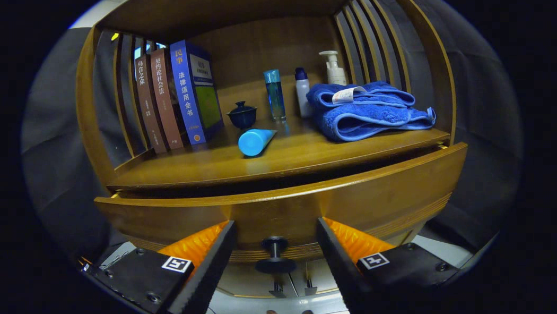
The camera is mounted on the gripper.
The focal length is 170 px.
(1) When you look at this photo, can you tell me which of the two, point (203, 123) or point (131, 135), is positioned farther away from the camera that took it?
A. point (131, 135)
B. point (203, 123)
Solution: B. point (203, 123)
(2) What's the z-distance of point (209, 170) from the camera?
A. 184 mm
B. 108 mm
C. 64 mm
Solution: A. 184 mm
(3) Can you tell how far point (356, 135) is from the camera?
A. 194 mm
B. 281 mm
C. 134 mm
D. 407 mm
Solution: A. 194 mm
